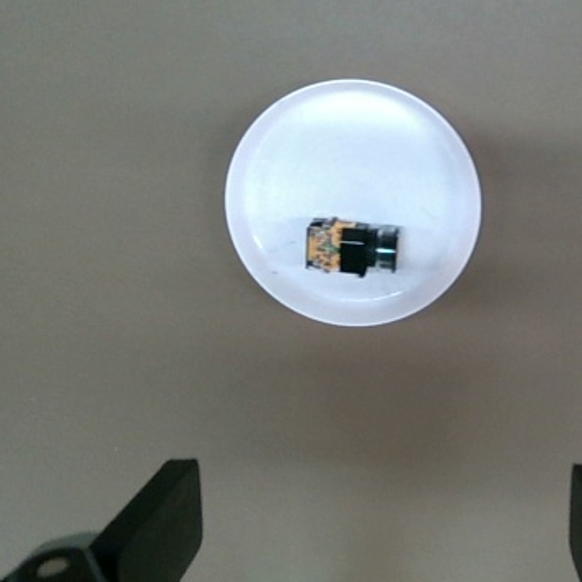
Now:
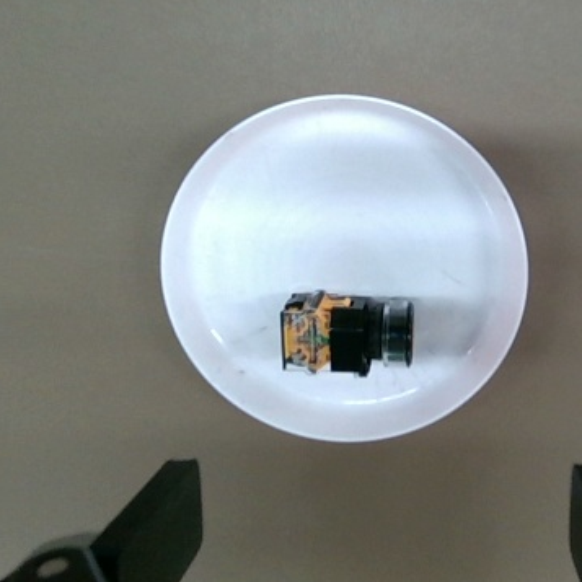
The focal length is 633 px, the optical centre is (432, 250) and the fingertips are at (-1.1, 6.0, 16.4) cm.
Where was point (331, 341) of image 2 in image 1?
[341, 250]
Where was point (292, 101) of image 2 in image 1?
[324, 82]
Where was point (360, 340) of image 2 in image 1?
[361, 250]
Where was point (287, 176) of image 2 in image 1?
[317, 134]
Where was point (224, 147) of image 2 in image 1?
[274, 111]
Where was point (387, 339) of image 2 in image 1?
[379, 252]
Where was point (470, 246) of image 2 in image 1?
[442, 193]
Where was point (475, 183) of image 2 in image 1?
[448, 149]
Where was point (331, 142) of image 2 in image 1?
[349, 112]
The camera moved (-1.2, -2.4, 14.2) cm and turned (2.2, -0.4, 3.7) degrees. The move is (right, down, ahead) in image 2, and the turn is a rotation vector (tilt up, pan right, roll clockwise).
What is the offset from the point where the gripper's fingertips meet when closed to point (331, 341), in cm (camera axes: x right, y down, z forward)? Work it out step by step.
Match in image 1: (341, 250)
Lens distortion: small
Corrected for the turn = (341, 250) rotated by (-2.2, 0.4, -3.7) degrees = (346, 280)
Parallax in y = 280 − 341 = -61 px
Pixels from centre = 280 − 250 = 30 px
Depth = (focal length × move down − pixels from centre × move ahead) ÷ parallax = (633 × (-2.4) − 30 × 14.2) ÷ (-61) = (-1519.2 − 426) ÷ (-61) = -1945.2 ÷ (-61) = 31.9 cm
Right of the camera = (x − centre x) × depth ÷ focal length = (331 − 432) × 31.9 ÷ 633 = -5.1 cm
Down from the camera = (y − centre y) × depth ÷ focal length = (341 − 250) × 31.9 ÷ 633 = 4.6 cm
From the fingertips = (right, down, depth) − fingertips = (-5.1, 4.6, 31.9) − (-1.1, 6.0, 16.4) = (-4.0, -1.4, 15.5) cm
Between the fingers? no
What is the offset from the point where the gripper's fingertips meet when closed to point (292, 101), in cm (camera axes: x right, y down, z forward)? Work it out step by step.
Match in image 1: (324, 82)
Lens distortion: small
Corrected for the turn = (324, 82) rotated by (-2.2, 0.4, -3.7) degrees = (320, 115)
Parallax in x = 320 − 292 = 28 px
Pixels from centre = 320 − 432 = -112 px
Depth = (focal length × move right − pixels from centre × move ahead) ÷ parallax = (633 × (-1.2) − (-112) × 14.2) ÷ 28 = (-759.6 − (-1590.4)) ÷ 28 = 830.8 ÷ 28 = 29.7 cm
Right of the camera = (x − centre x) × depth ÷ focal length = (292 − 432) × 29.7 ÷ 633 = -6.6 cm
Down from the camera = (y − centre y) × depth ÷ focal length = (101 − 250) × 29.7 ÷ 633 = -7.0 cm
From the fingertips = (right, down, depth) − fingertips = (-6.6, -7.0, 29.7) − (-1.1, 6.0, 16.4) = (-5.5, -13.0, 13.3) cm
Between the fingers? no
